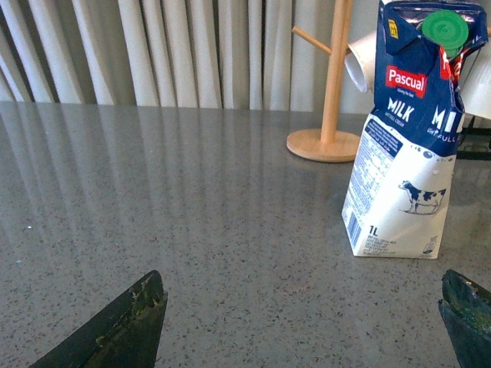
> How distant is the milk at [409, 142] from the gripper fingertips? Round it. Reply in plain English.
7 inches from the fingertips.
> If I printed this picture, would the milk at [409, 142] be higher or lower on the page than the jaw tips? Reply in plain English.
The milk at [409, 142] is higher in the picture.
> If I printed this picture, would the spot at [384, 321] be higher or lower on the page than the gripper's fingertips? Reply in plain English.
The spot at [384, 321] is lower in the picture.
